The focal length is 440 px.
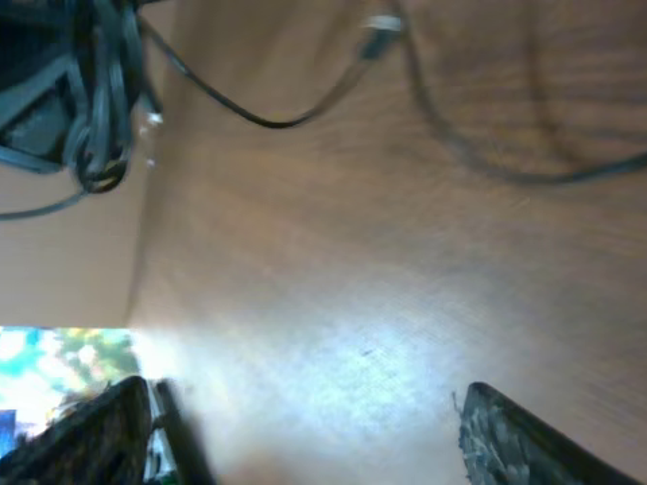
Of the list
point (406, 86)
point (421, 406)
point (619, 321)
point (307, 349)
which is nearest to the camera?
point (619, 321)

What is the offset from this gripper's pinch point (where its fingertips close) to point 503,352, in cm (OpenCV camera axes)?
(7.3, 0.8, 7.6)

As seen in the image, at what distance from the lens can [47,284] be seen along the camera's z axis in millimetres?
798

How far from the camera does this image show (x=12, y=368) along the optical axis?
7.453 ft

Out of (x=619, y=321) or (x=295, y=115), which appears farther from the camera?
(x=295, y=115)

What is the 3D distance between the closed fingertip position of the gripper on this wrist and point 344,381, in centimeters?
16.6

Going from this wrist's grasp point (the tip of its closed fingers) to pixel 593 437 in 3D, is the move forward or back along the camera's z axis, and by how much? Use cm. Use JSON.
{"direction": "forward", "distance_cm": 4.6}

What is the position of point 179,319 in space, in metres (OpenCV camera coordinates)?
(-0.185, 0.100, 0.557)

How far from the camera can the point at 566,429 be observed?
0.485 ft

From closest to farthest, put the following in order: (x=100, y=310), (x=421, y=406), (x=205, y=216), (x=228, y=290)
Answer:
(x=421, y=406), (x=228, y=290), (x=205, y=216), (x=100, y=310)

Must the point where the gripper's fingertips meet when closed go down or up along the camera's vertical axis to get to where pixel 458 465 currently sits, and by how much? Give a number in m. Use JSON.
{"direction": "down", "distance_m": 0.058}

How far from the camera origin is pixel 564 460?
0.205 feet

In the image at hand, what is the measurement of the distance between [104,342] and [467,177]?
2738 millimetres

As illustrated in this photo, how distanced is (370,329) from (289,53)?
0.818 ft

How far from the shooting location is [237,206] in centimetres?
42.8

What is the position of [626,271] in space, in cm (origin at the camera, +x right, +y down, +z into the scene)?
(9.4, 0.9, 13.8)

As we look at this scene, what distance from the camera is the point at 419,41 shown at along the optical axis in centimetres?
23.1

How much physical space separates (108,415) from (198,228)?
475mm

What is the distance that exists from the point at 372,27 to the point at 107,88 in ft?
0.526

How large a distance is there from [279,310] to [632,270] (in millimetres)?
236

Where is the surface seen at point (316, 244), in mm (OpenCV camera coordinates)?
(-5, 1, 296)

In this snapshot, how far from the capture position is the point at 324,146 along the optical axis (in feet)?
0.991

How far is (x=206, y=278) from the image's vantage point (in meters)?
0.485

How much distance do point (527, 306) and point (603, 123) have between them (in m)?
0.068

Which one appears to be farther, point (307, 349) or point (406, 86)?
point (307, 349)

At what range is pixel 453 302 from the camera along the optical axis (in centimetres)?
19.4
